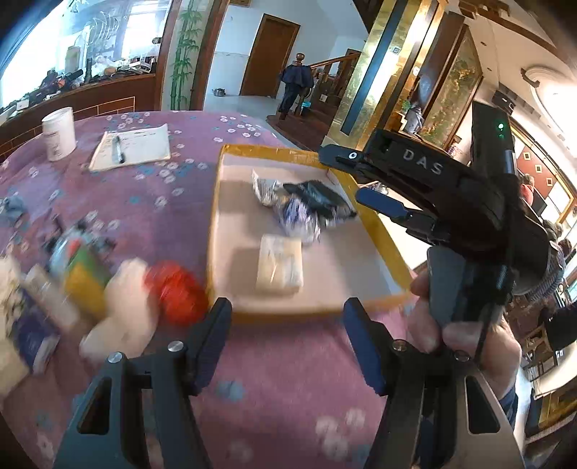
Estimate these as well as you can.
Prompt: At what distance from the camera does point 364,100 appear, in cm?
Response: 167.8 cm.

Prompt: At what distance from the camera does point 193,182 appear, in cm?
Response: 33.1 cm.

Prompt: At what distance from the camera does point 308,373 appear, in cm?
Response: 18.4 cm.

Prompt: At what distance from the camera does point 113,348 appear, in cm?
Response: 11.4 cm.

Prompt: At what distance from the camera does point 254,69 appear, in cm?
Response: 359.5 cm.

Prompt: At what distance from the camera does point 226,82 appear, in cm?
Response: 353.3 cm.

